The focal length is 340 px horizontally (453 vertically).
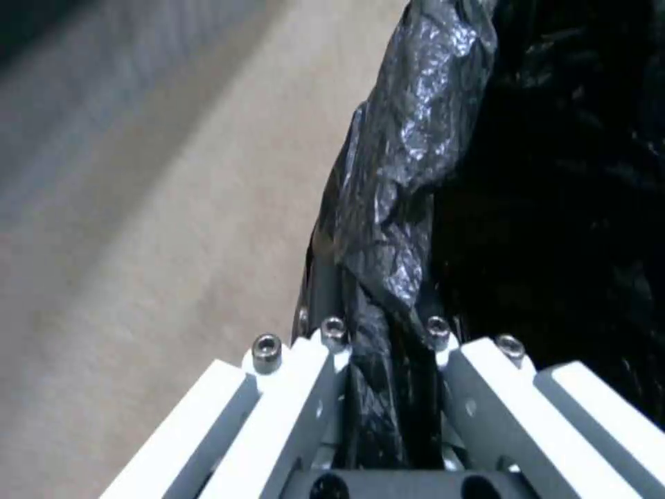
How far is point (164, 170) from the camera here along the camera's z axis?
19.79 inches

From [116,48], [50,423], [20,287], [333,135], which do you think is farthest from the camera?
[333,135]

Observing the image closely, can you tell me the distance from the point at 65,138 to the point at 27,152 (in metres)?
0.05

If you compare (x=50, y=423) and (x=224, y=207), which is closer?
(x=50, y=423)

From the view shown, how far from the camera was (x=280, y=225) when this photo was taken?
50.6 cm

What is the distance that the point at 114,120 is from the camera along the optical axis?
502mm

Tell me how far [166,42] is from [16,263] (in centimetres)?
31.4

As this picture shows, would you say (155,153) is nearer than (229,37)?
Yes

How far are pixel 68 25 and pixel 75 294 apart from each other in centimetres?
23.3

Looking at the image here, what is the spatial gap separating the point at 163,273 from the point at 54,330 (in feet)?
0.40

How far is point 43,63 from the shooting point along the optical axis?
1.213ft

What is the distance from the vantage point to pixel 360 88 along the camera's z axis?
0.66 meters

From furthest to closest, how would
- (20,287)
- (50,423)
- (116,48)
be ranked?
(116,48) > (20,287) > (50,423)

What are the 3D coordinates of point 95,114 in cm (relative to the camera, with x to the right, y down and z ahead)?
(-33.4, -14.1, 46.7)

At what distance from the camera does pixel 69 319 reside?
15.49 inches

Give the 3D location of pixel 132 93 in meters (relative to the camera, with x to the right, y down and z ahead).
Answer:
(-0.308, -0.178, 0.513)

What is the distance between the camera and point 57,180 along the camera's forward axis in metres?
0.45

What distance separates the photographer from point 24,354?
37.0 cm

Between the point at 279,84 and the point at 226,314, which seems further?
the point at 279,84

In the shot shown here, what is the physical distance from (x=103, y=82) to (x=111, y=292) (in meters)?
0.22

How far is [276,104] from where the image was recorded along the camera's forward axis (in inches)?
24.19

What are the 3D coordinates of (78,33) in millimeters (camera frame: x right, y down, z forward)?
(-301, -190, 393)

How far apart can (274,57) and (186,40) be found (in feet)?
0.54
